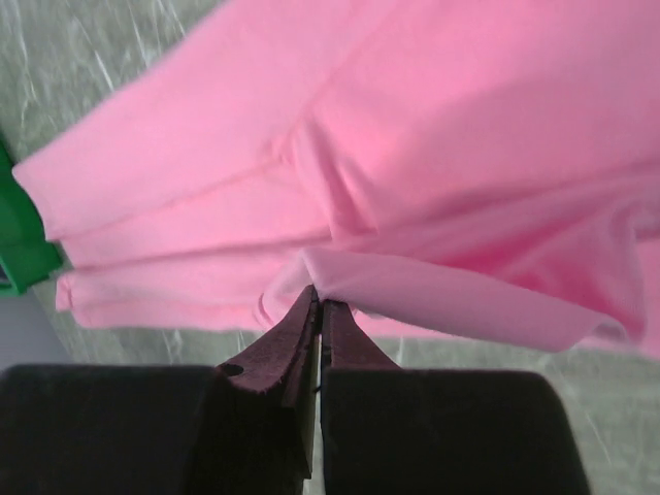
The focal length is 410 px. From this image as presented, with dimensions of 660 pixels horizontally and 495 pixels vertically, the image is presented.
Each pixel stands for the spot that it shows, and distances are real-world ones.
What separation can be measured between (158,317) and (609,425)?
413 mm

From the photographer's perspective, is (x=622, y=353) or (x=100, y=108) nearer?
(x=622, y=353)

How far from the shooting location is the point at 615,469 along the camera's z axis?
21.7 cm

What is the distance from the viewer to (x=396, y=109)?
0.684ft

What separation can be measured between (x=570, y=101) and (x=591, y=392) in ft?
0.482

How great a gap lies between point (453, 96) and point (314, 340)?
14.5 centimetres

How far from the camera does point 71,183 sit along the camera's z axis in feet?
1.445

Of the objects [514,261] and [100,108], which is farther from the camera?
[100,108]

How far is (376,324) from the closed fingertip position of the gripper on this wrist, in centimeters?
12.5

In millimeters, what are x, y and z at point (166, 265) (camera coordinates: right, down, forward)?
(-166, 19, 390)

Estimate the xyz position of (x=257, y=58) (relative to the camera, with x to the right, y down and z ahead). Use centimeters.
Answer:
(-5.0, -11.4, 24.6)

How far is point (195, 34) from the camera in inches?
10.49

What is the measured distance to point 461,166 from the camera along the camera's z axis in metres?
0.198

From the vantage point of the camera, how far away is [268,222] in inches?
11.35

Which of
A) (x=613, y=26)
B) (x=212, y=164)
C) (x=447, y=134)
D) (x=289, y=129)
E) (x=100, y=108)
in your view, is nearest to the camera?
(x=613, y=26)

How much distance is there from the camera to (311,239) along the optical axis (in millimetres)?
267

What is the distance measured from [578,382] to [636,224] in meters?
0.095

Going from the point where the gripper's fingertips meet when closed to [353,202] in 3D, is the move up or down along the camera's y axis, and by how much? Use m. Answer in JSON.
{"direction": "up", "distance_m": 0.043}

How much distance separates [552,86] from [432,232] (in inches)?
3.28

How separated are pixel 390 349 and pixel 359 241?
83 millimetres

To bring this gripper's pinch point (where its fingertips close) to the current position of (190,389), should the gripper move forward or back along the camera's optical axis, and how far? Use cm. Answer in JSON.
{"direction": "back", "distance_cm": 11.7}

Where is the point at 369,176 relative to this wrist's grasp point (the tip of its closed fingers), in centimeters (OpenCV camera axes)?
(2.3, -5.7, 7.7)

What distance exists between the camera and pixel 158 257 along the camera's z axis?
39.8 cm

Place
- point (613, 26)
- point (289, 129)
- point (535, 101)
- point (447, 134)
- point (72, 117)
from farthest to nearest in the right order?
point (72, 117)
point (289, 129)
point (447, 134)
point (535, 101)
point (613, 26)

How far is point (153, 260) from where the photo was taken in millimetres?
405

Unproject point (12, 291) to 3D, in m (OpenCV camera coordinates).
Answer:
(-0.411, 0.058, 0.506)

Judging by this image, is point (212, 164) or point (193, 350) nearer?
point (212, 164)
